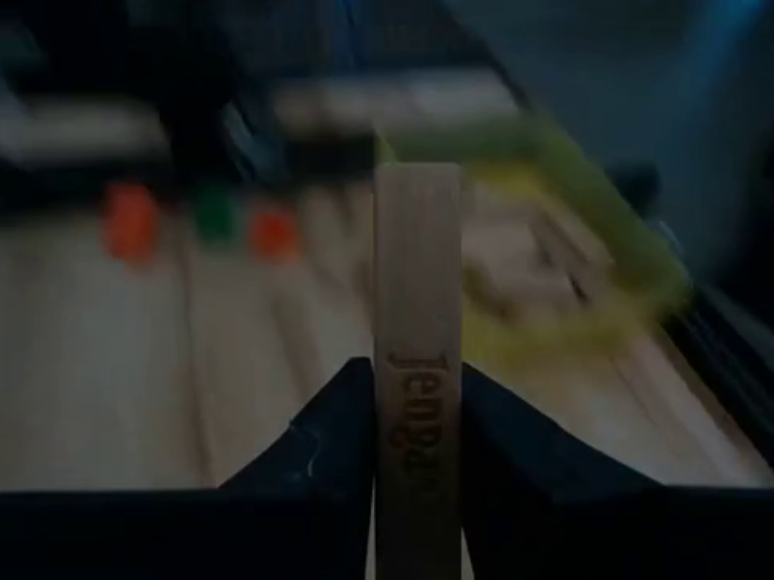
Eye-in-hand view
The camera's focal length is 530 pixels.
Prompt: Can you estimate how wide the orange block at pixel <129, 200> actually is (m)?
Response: Roughly 0.042 metres

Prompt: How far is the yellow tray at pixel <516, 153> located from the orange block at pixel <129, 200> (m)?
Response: Roughly 0.403 metres

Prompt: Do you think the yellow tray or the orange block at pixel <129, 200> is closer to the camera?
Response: The orange block

